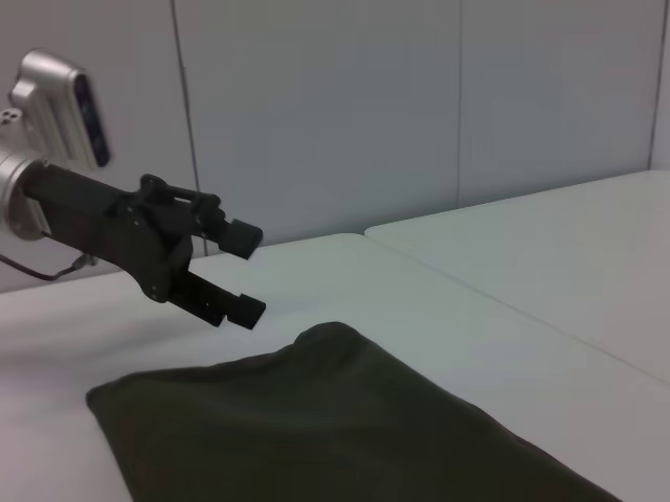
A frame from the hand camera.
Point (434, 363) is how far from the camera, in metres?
0.501 metres
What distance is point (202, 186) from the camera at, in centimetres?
76.5 centimetres
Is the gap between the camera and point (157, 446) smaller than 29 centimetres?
No
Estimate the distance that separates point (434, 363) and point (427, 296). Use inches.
5.5 inches
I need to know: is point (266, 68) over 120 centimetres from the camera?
No
